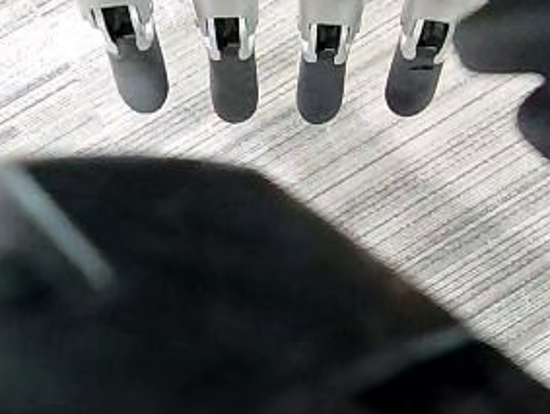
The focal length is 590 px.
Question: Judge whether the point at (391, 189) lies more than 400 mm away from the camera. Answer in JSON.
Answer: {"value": true}

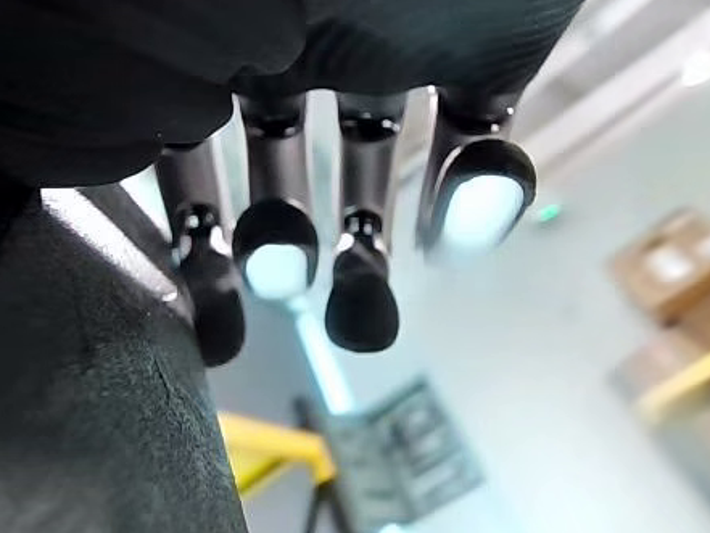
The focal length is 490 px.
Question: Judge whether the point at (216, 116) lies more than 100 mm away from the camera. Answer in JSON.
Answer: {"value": false}

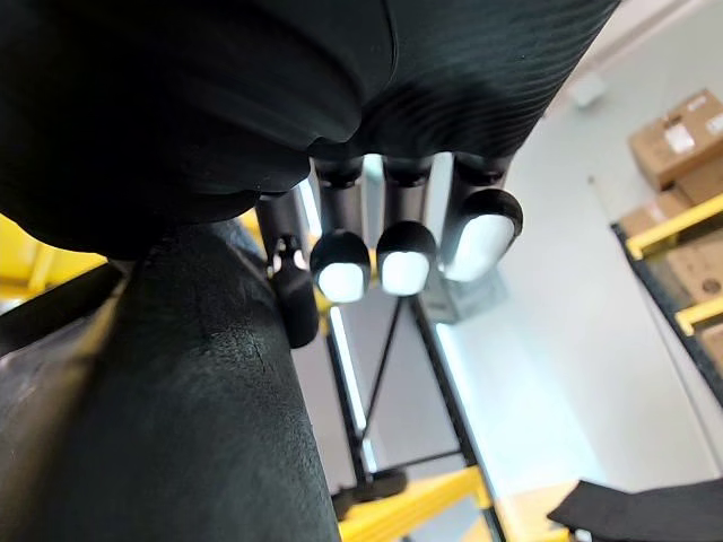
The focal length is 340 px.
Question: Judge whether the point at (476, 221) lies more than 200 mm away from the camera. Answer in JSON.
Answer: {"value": false}

